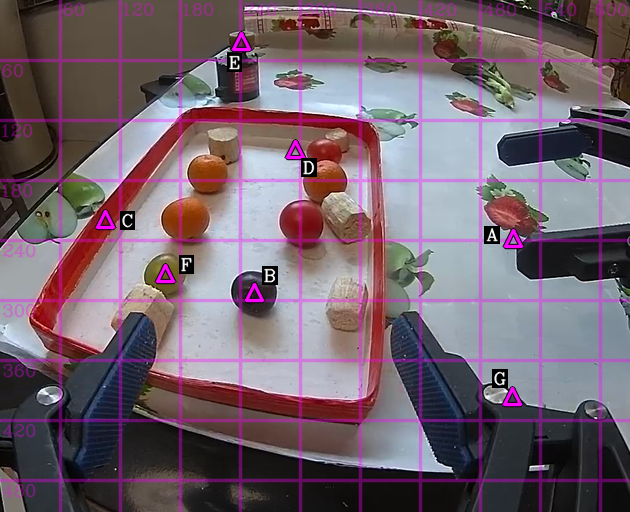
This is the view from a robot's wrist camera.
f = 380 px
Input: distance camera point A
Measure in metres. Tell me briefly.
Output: It's roughly 0.307 metres from the lens.
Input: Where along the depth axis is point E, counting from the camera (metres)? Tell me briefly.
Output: It's roughly 0.420 metres from the lens.
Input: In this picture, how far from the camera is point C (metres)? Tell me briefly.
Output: Point C sits about 0.256 metres away.
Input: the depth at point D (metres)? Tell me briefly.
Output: About 0.381 metres.
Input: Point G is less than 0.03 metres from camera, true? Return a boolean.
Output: false
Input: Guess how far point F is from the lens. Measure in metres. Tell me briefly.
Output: Looks like 0.227 metres.
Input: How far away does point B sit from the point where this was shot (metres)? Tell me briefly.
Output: Maybe 0.223 metres.
